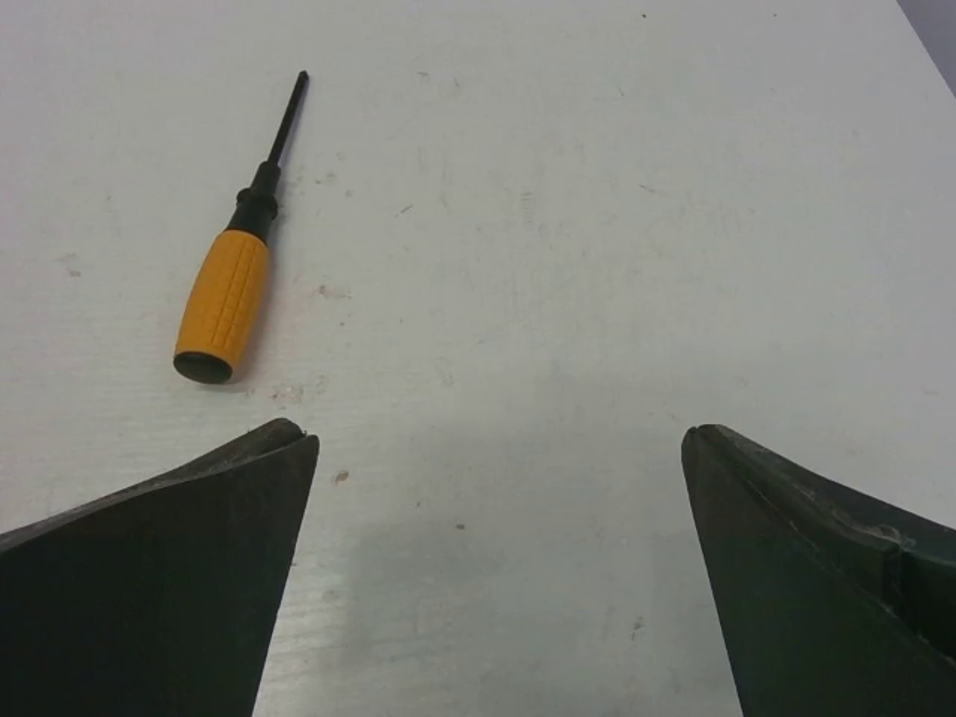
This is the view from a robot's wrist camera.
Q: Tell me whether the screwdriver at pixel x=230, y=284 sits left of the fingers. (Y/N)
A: Y.
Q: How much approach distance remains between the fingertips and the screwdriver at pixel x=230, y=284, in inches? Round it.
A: 3in.
